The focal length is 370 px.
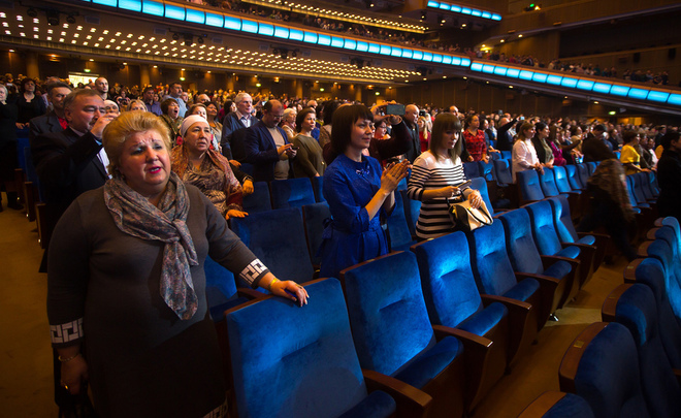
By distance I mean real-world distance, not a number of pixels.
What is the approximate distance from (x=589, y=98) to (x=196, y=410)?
21798mm

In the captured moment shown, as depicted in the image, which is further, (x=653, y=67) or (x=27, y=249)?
(x=653, y=67)

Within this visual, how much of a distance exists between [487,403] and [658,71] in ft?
74.5

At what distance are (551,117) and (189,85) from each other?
20.1m

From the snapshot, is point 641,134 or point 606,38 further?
point 606,38

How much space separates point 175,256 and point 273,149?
2324 millimetres

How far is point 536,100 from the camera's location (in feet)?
69.2

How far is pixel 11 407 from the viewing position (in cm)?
158

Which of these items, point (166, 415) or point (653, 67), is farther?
point (653, 67)

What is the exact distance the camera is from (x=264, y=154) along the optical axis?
308cm

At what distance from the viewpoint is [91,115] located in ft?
5.46

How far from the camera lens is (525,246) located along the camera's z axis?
2395mm

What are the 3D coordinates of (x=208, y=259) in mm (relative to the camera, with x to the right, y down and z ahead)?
(-651, 250, 1821)

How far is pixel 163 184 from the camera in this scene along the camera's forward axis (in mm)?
1062

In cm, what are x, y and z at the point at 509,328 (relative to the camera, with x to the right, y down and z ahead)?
(83, 59, 180)

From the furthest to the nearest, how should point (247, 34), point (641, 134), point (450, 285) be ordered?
1. point (247, 34)
2. point (641, 134)
3. point (450, 285)

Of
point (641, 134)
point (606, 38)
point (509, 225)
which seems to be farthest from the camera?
point (606, 38)

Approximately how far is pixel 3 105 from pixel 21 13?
29.9ft

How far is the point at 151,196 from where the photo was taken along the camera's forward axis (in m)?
1.08

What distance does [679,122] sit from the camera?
16.2 metres

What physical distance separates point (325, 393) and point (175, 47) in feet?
60.6

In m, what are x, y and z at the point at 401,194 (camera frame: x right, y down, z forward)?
(0.51, -0.12, 3.07)

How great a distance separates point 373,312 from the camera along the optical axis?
4.49 feet
